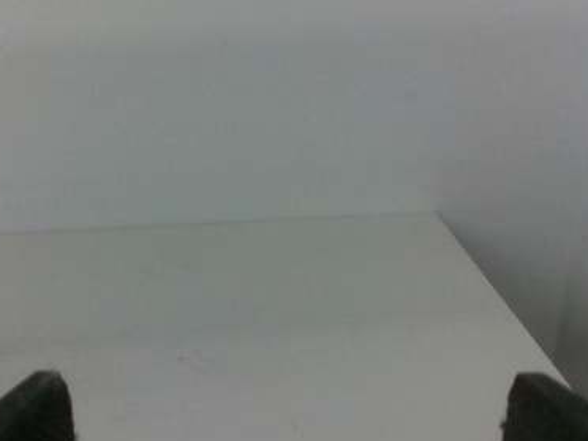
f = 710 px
<question>State how much farther from the camera point column 307, row 223 is than point column 530, row 421.</question>
<answer>The depth of point column 307, row 223 exceeds that of point column 530, row 421 by 55.6 centimetres.</answer>
<question>Distance, point column 530, row 421 to point column 332, row 403?</question>
<answer>A straight line from point column 530, row 421 to point column 332, row 403 would be 32.4 centimetres long.</answer>
<question>Tell me: point column 332, row 403 or point column 467, row 278, which is nearer the camera?</question>
<answer>Point column 332, row 403 and point column 467, row 278 differ in depth, and the closer of them is point column 332, row 403.</answer>
<question>Please report the distance between the lens and point column 561, row 111.</question>
<answer>Point column 561, row 111 is at a depth of 66.9 centimetres.</answer>
<question>From where this photo was taken, how far away is point column 446, row 252?</question>
<answer>Measured from the camera, point column 446, row 252 is 62.1 centimetres away.</answer>
<question>How far from the camera would you say point column 46, row 217 is?</question>
<answer>In camera coordinates, point column 46, row 217 has a depth of 64.9 centimetres.</answer>
